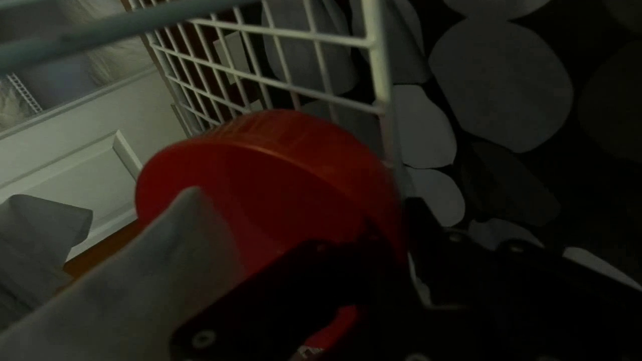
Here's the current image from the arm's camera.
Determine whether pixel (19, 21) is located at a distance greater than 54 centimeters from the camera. Yes
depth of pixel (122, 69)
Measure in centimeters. 136.4 centimeters
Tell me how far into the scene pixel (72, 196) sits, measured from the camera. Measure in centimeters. 116.2 centimeters
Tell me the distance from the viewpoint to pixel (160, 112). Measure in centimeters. 123.9 centimeters
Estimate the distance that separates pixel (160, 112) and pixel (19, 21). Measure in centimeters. 66.8 centimeters
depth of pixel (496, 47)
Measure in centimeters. 24.4 centimeters
